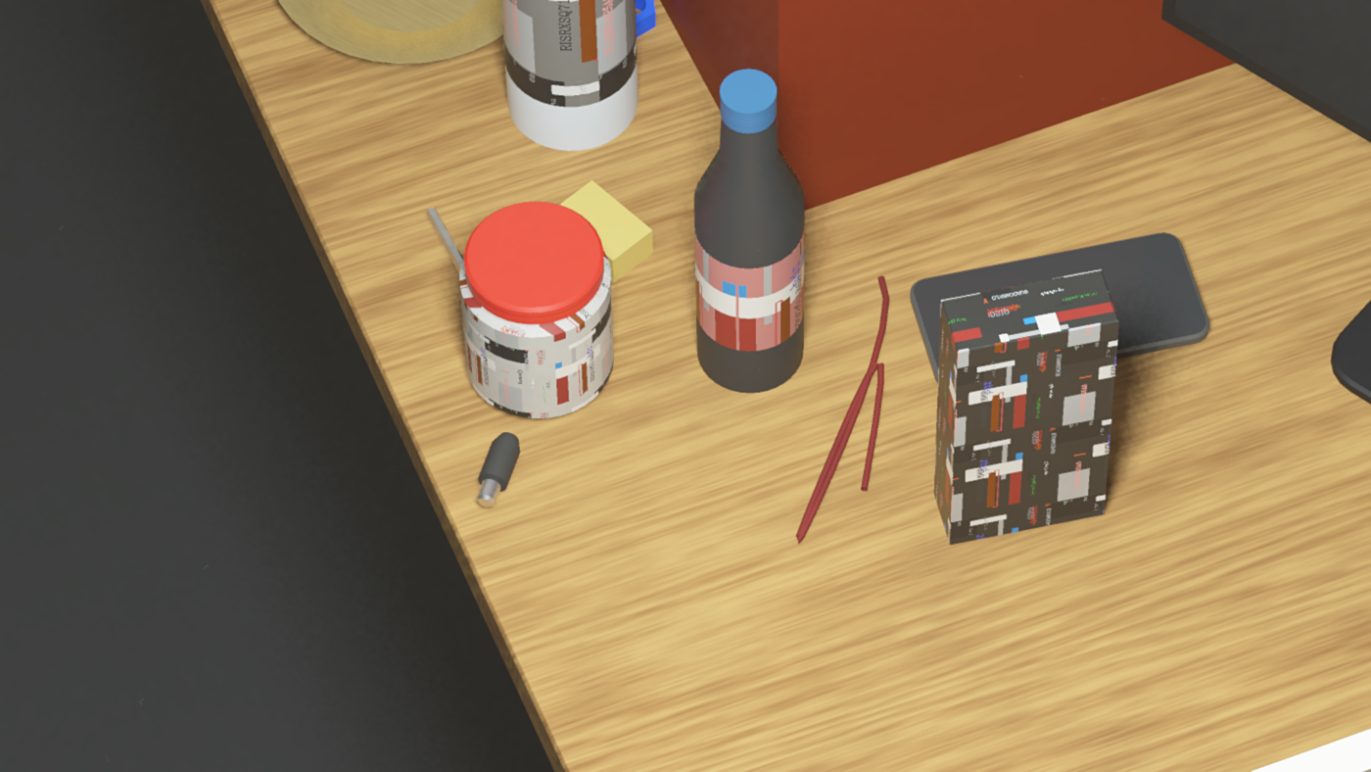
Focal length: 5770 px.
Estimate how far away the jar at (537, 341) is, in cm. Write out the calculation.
Actual span: about 12.2 cm
Edge pixels: (532, 202), (540, 417)
Span in pixels = sqrt((540 - 532)^2 + (417 - 202)^2) = 215 px
Depth = focal length * actual span / span in pixels = 5770 * 12.2 / 215 = 327.4 cm
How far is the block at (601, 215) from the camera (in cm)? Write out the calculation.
Actual span: about 5.5 cm
Edge pixels: (581, 188), (637, 263)
Span in pixels = sqrt((637 - 581)^2 + (263 - 188)^2) = 94 px
Depth = focal length * actual span / span in pixels = 5770 * 5.5 / 94 = 337.6 cm
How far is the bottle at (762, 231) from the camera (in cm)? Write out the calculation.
Actual span: about 5.9 cm
Edge pixels: (694, 231), (804, 231)
Span in pixels = 804 - 694 = 110 px
Depth = focal length * actual span / span in pixels = 5770 * 5.9 / 110 = 309.5 cm
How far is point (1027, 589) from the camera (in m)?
3.139
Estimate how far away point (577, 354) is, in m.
3.166
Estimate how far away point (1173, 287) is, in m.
3.248
